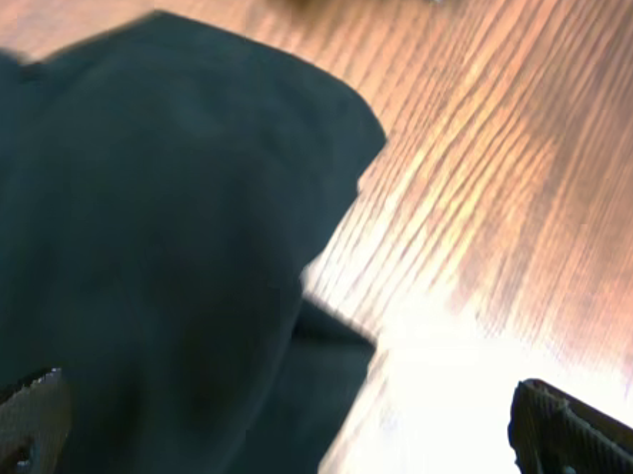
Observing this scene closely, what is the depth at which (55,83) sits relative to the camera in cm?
22.0

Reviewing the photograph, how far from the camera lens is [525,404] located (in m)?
0.093

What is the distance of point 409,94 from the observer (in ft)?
0.862

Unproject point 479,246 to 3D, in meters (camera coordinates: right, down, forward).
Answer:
(0.090, 0.005, 0.262)

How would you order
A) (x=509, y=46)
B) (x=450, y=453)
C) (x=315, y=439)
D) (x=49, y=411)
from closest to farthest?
(x=49, y=411)
(x=315, y=439)
(x=450, y=453)
(x=509, y=46)

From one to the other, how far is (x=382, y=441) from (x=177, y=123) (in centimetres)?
19.3

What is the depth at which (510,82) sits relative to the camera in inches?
10.75

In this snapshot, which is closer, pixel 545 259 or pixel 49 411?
pixel 49 411

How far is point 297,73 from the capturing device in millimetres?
245

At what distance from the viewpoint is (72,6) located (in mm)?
237

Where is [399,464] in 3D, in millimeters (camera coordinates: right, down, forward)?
(43, 119, 246)

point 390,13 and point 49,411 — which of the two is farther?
point 390,13

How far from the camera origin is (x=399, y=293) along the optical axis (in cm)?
25.3

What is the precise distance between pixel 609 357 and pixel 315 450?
175mm

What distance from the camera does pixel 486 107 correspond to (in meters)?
0.269

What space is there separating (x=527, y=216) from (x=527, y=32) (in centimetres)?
11.0

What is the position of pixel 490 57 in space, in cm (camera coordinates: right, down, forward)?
(10.1, -10.4, 27.2)

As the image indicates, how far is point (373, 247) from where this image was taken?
25.2 centimetres

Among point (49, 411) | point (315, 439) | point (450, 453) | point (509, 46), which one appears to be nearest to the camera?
point (49, 411)

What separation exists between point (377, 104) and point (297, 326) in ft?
0.422

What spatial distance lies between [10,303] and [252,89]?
0.501 feet

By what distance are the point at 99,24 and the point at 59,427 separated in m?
0.221
